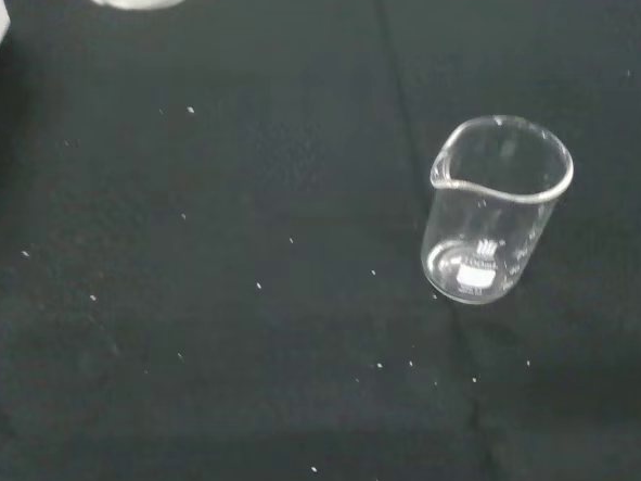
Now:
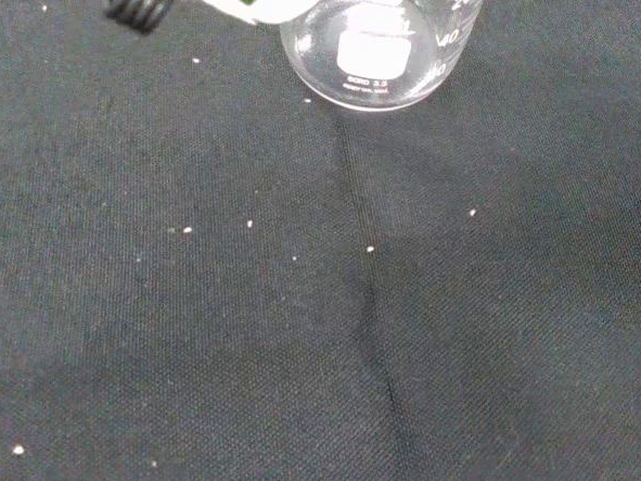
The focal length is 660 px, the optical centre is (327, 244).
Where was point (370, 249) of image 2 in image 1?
[474, 379]
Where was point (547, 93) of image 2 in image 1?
[569, 297]
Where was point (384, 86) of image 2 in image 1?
[480, 292]
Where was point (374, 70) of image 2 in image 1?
[476, 283]
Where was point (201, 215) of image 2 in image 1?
[386, 358]
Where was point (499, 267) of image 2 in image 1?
[544, 394]
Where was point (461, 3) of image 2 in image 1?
[521, 255]
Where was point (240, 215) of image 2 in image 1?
[406, 359]
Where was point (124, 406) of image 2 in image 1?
[360, 453]
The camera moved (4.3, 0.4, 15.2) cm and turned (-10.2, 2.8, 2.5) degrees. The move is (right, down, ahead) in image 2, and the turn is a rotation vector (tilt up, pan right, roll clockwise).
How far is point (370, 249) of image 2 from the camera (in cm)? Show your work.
Same point in image 1: (474, 379)
Lens distortion: small
Without the rotation = (474, 379) rotated by (10.2, -2.8, -2.5) degrees = (441, 253)
Shift in x = 441 - 370 = 71 px
Pixels from centre = 441 - 327 = 114 px
Depth = (focal length * move right - pixels from centre * move ahead) / shift = (660 * 4.3 - 114 * 15.2) / 71 = (2838 - 1732.8) / 71 = 1105.2 / 71 = 15.6 cm
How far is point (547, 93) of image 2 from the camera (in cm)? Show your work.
Same point in image 1: (569, 297)
Lens distortion: small
Without the rotation = (569, 297) rotated by (10.2, -2.8, -2.5) degrees = (533, 169)
Shift in y = 169 - 93 = 76 px
Pixels from centre = 169 - 244 = -75 px
Depth = (focal length * move down - pixels from centre * move ahead) / shift = (660 * 0.4 - (-75) * 15.2) / 76 = (264 - (-1140)) / 76 = 1404 / 76 = 18.5 cm
